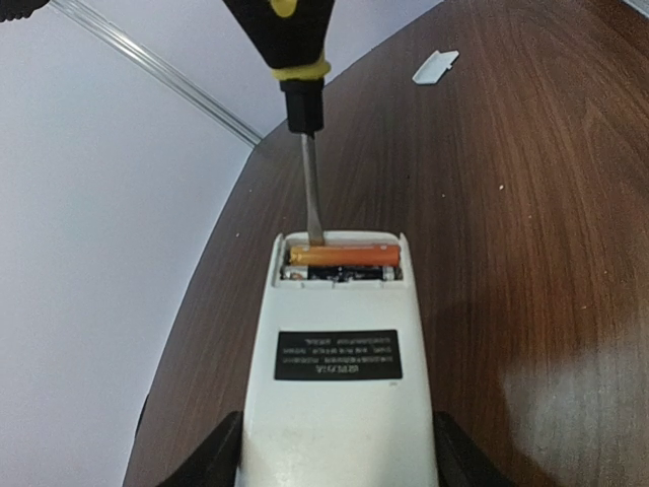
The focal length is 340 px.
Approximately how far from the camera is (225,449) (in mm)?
72

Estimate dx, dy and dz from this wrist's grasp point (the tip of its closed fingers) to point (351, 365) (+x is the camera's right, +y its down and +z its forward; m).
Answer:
(0.004, -0.021, 0.001)

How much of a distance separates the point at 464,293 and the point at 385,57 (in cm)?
42.3

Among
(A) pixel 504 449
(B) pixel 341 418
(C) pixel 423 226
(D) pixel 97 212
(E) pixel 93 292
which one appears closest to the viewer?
(B) pixel 341 418

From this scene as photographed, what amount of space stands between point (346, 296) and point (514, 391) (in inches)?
3.25

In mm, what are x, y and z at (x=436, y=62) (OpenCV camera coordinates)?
(110, -204, 315)

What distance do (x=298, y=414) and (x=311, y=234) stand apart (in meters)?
0.07

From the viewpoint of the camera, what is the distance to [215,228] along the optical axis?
0.64m

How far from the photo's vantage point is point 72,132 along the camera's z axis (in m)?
0.52

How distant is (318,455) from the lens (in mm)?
74

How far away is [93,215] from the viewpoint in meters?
0.52

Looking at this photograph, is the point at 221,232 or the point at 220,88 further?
the point at 220,88

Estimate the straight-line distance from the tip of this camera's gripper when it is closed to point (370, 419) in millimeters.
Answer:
16

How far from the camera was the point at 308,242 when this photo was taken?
13.6cm

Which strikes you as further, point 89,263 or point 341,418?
point 89,263

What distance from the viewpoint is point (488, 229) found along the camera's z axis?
17.3cm

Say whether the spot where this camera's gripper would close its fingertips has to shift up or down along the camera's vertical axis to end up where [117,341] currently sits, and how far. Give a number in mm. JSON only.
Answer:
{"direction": "down", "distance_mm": 99}

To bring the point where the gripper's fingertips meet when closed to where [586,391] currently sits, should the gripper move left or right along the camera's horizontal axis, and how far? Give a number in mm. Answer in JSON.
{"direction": "right", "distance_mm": 94}

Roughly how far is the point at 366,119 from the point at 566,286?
304 mm

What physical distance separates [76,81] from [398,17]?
672 millimetres

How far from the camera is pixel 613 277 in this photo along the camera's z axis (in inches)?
4.28

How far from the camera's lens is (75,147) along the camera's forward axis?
51.9 centimetres

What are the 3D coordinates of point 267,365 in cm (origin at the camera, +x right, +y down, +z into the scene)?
(-1.9, 3.3, 9.5)

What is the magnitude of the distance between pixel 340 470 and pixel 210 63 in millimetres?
814

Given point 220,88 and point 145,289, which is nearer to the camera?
point 145,289

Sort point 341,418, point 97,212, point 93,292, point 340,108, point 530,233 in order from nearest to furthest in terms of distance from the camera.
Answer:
point 341,418 < point 530,233 < point 340,108 < point 93,292 < point 97,212

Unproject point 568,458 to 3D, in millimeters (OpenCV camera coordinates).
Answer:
(85, 74, 89)
